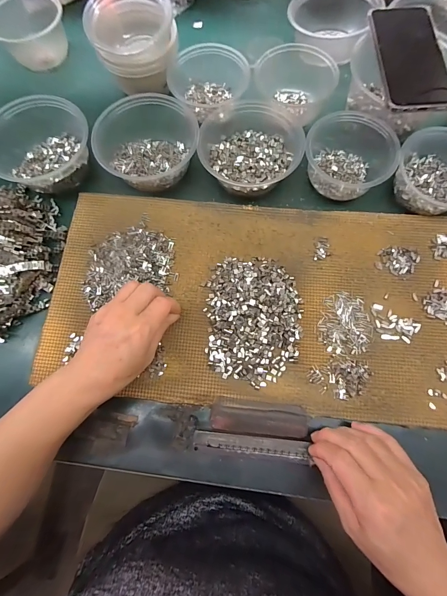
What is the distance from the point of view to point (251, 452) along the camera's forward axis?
31.0 cm

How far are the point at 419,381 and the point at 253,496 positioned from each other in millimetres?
249

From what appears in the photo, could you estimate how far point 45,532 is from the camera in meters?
0.813

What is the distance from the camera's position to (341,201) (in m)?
0.420

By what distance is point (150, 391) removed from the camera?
350mm

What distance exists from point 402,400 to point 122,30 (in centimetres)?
61.7

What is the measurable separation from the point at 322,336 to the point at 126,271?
251 mm

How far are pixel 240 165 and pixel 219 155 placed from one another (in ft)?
0.112

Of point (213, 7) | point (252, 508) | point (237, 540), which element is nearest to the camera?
point (237, 540)

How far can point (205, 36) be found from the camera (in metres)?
0.526

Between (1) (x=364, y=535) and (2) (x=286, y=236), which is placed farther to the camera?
(2) (x=286, y=236)

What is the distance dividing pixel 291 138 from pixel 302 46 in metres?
0.151

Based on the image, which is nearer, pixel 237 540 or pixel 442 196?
pixel 237 540

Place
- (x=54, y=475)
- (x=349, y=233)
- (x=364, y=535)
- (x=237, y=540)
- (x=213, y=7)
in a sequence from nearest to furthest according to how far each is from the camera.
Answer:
(x=364, y=535), (x=237, y=540), (x=349, y=233), (x=213, y=7), (x=54, y=475)

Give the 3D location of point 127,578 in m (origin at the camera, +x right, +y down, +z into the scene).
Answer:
(-0.071, 0.207, 0.224)

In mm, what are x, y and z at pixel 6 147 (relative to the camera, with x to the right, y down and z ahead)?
(-298, -206, 417)

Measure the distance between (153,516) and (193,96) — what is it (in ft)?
1.933

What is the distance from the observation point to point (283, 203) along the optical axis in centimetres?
43.2

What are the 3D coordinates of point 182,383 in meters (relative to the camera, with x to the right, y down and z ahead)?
(-0.047, 0.098, 0.351)

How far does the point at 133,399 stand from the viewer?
1.156ft

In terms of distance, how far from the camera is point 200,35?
0.525m

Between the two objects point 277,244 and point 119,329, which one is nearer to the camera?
point 119,329

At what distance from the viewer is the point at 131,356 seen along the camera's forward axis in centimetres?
29.2
